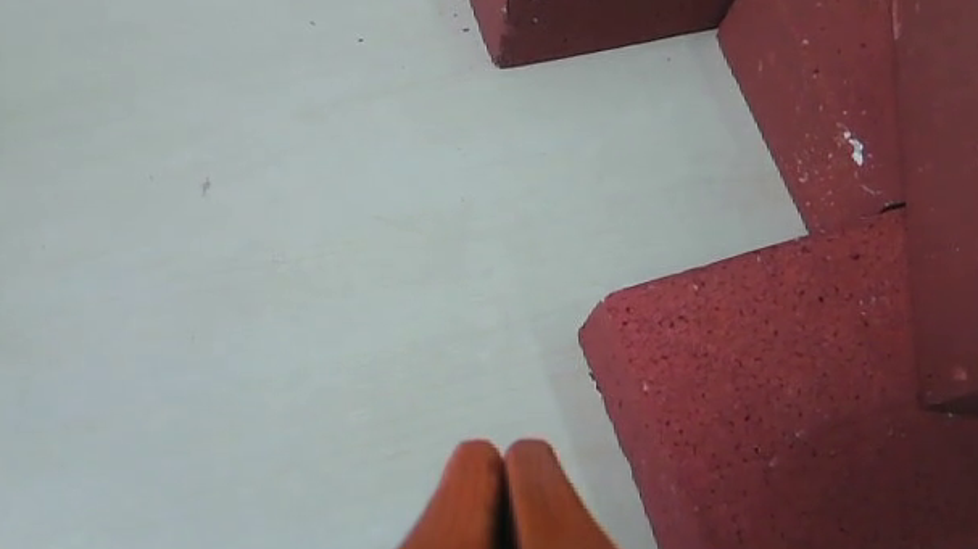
1. How far is the brick at <803, 490> in front of your fingers, counting only the direction they point?
a: 0.12 metres b: 0.06 metres c: 0.03 metres
a
2. How far must I translate sideways so my jaws align with the brick at <803, 490>?
a: 0.10 metres left b: 0.10 metres right
b
